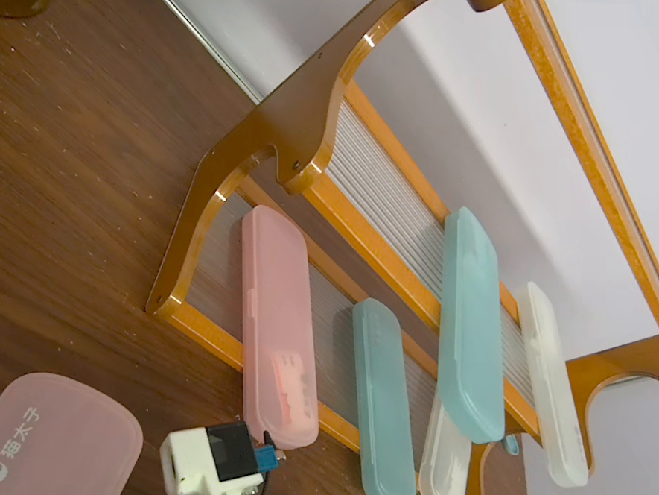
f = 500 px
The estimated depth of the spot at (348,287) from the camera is 24.1 inches.
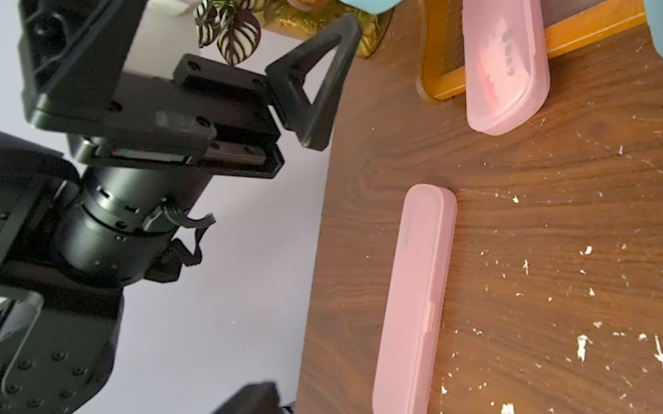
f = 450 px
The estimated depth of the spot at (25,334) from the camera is 12.5 inches.
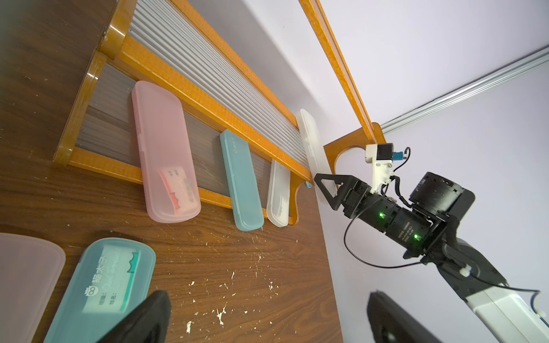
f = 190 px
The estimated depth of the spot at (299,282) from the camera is 21.8 inches.
